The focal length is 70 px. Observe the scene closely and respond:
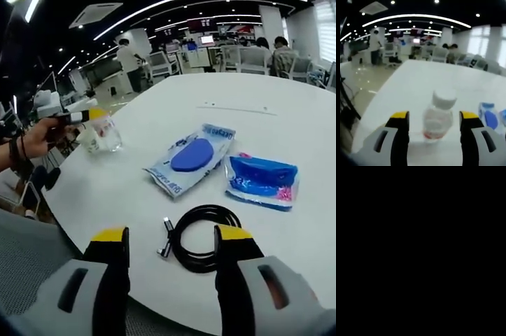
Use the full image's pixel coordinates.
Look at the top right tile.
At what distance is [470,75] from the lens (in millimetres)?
654

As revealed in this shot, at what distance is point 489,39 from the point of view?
1.687 metres

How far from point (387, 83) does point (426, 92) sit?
0.789 feet

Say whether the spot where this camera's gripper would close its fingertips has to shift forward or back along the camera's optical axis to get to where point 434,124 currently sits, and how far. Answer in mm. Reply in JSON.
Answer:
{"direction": "back", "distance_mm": 29}

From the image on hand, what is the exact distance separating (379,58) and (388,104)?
3.371 metres

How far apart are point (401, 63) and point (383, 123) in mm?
3045

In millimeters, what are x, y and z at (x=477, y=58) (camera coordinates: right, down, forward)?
(1770, -824, 1862)

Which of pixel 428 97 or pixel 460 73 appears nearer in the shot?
pixel 428 97

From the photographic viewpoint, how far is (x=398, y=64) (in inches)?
114.28

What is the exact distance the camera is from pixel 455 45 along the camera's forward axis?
216.5 centimetres

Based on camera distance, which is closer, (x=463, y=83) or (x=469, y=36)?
(x=463, y=83)

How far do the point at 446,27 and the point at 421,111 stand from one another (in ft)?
20.140

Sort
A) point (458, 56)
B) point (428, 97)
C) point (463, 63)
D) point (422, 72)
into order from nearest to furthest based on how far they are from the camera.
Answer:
point (428, 97) < point (422, 72) < point (458, 56) < point (463, 63)

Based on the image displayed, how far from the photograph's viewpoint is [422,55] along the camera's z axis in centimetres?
279.5

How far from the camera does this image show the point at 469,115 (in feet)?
0.246

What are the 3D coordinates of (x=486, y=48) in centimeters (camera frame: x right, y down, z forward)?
(265.3, -148.3, 198.8)

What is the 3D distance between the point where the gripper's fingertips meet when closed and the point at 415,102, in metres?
0.190

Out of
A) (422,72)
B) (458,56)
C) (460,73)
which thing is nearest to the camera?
(422,72)

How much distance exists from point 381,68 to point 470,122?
3.229 meters

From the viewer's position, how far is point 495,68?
99.8cm

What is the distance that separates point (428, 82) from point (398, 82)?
0.608 ft

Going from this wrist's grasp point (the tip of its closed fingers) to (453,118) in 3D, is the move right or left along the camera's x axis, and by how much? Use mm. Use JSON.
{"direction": "right", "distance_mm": 93}

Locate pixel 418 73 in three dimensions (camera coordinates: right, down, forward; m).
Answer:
(-0.040, -0.076, 0.569)

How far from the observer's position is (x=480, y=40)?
225.3 centimetres

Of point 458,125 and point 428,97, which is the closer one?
point 458,125

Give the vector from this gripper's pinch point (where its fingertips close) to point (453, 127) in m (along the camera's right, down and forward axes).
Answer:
(0.082, 0.104, 0.079)

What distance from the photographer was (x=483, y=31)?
191.5 cm
